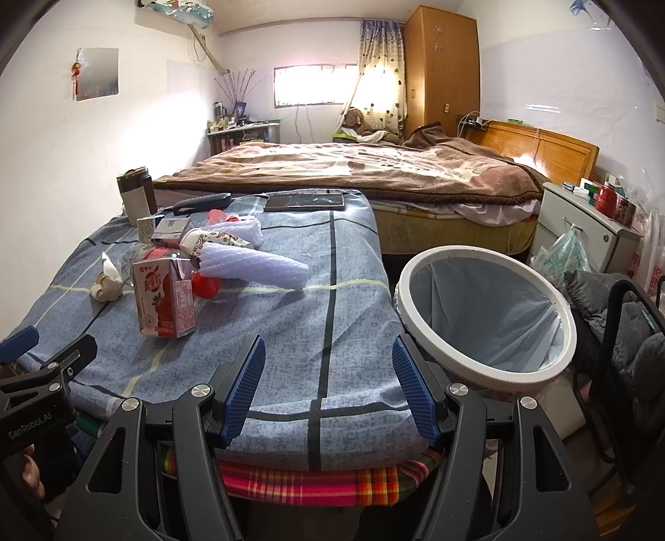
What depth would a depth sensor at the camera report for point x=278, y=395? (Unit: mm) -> 171
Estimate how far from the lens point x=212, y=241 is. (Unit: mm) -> 274
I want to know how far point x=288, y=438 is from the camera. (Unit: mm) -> 123
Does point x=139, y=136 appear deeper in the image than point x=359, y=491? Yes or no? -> Yes.
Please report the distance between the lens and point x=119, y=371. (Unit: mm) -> 174
